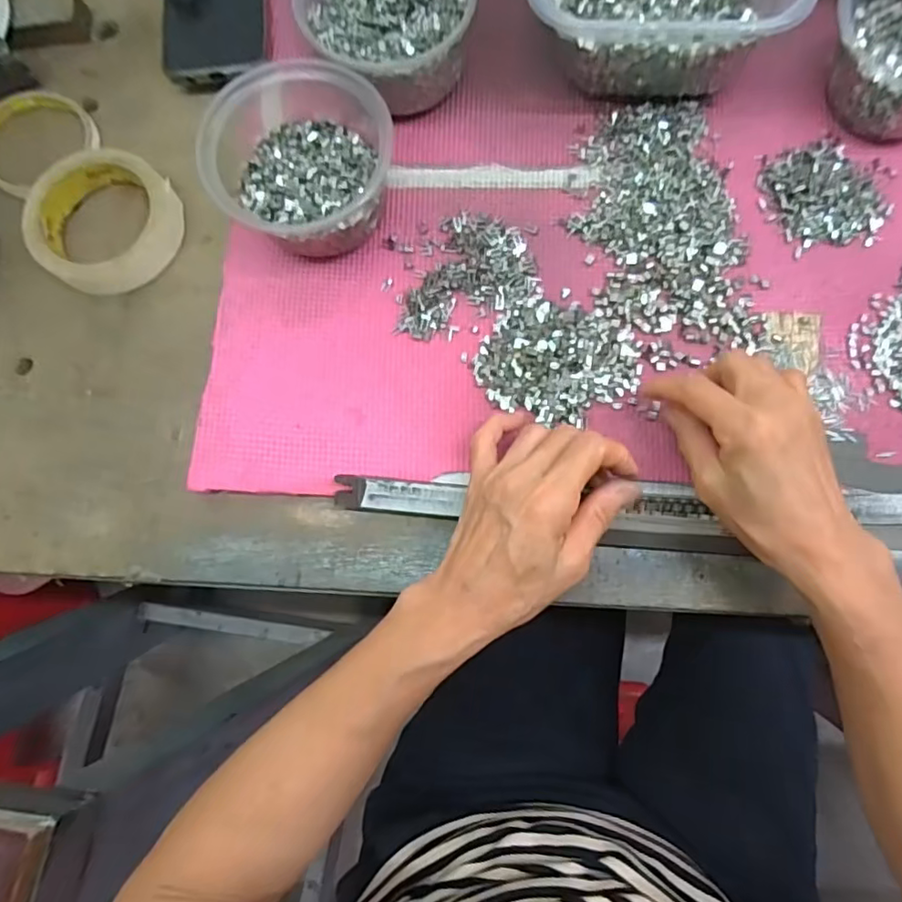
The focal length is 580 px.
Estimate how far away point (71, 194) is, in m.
0.392
